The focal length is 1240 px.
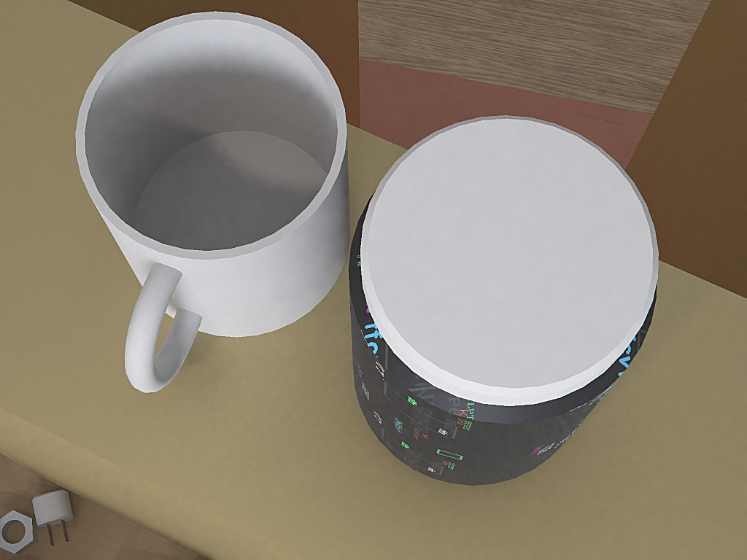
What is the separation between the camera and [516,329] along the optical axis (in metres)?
0.334

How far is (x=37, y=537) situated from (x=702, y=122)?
67.3cm

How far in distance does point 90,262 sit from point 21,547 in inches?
25.15

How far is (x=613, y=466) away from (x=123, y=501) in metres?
0.376

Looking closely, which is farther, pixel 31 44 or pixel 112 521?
pixel 112 521

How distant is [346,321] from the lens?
483mm

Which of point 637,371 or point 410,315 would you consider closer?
point 410,315

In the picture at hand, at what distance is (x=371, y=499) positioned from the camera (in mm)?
462

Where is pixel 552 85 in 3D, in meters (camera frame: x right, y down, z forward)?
(0.309, -0.335, 2.141)

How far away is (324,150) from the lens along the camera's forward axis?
18.70 inches

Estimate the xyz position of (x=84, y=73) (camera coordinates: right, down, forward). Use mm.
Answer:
(-120, -86, 515)

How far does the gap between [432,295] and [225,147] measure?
19.0 cm

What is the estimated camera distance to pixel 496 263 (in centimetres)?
34.0

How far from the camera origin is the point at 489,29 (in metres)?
2.173

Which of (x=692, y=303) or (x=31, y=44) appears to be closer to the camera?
(x=692, y=303)

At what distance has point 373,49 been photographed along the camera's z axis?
7.087 ft

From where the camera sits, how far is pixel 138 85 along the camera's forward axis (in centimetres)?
43.7
